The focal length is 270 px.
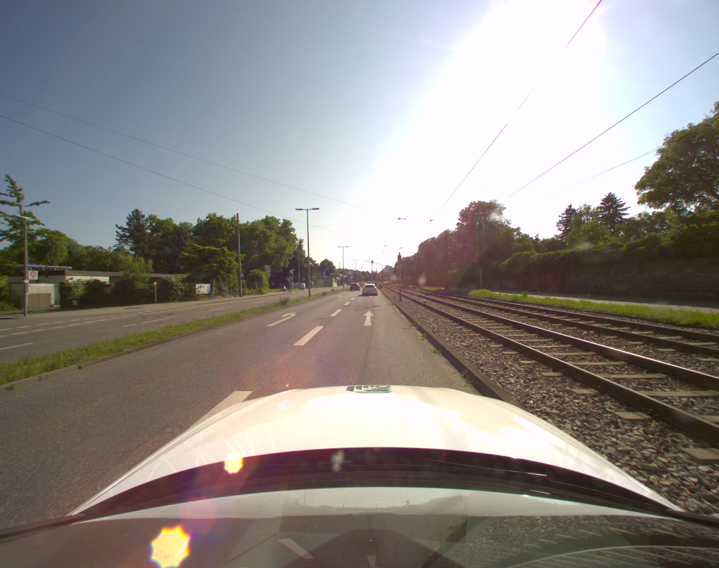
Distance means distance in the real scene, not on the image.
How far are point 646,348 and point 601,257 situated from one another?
15.0 m

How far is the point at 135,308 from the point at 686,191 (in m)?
33.9

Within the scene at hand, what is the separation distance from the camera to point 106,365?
17.7ft

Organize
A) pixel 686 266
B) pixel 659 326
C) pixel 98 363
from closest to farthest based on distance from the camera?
1. pixel 98 363
2. pixel 659 326
3. pixel 686 266

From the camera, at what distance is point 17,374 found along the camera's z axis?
14.9 ft

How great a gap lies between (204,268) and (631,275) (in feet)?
118

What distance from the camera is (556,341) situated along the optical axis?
643 centimetres

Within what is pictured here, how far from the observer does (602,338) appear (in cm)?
643

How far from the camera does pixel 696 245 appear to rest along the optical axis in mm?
11771

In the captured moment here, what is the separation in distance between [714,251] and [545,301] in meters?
6.47

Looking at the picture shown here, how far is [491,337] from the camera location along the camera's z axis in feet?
22.1

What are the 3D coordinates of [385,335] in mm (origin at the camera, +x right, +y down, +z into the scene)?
(754, 1457, 7891)

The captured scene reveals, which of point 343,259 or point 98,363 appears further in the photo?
point 343,259

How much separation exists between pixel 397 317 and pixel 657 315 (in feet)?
28.1

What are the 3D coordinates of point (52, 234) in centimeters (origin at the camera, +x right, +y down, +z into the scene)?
(-3179, -504, 2895)

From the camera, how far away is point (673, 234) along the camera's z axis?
42.8ft

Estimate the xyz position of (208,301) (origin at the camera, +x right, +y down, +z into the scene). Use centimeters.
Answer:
(-1546, 177, 2834)

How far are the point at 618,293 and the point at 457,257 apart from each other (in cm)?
2862

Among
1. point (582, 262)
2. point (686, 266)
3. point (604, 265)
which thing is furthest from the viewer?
point (582, 262)

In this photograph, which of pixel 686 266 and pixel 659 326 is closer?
pixel 659 326

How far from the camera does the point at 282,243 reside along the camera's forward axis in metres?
76.2

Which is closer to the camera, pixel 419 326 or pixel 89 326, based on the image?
pixel 419 326

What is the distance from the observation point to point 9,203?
86.2ft
